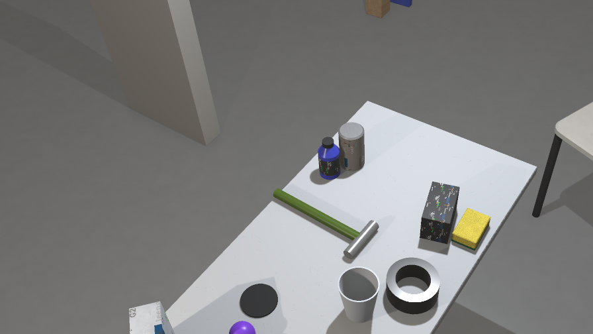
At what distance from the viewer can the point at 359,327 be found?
1337 mm

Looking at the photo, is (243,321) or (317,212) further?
(317,212)

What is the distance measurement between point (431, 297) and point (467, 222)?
0.787ft

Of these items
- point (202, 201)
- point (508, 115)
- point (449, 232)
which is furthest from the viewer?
point (508, 115)

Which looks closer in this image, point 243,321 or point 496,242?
point 243,321

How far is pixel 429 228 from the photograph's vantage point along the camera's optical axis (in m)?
1.45

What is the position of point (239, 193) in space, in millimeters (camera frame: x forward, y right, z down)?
(2637, -239, 110)

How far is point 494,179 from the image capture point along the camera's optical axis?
159.0 centimetres

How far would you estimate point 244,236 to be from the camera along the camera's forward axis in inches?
60.36

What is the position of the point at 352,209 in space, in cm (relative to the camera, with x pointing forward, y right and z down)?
(156.5, 14.0, 10.5)

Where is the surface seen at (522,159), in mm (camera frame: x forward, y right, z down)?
(2630, 951, -32)

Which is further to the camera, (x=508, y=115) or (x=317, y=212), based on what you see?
(x=508, y=115)

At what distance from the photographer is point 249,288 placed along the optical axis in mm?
1423

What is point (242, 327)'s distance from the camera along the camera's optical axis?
4.254ft

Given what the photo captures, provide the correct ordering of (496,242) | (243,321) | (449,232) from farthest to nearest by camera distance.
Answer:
(496,242) > (449,232) > (243,321)

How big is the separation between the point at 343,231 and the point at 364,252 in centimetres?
7.0

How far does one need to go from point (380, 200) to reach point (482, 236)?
0.26 meters

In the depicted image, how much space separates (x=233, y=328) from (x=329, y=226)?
0.36 m

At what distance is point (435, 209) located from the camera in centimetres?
144.4

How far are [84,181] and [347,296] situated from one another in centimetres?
177.1

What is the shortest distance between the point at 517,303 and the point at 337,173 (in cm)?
96.1

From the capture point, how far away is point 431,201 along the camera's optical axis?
1.46 m

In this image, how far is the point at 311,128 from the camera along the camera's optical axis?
287.5 cm
